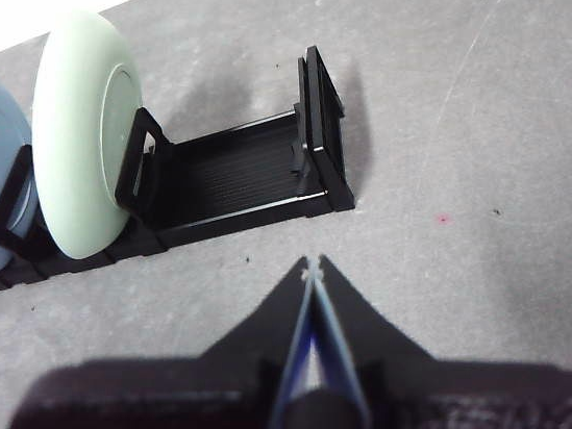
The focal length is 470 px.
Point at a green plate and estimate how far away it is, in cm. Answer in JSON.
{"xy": [82, 132], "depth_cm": 31.2}
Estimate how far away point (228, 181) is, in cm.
44.1
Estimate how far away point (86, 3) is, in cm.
77.3
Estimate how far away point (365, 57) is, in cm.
48.4
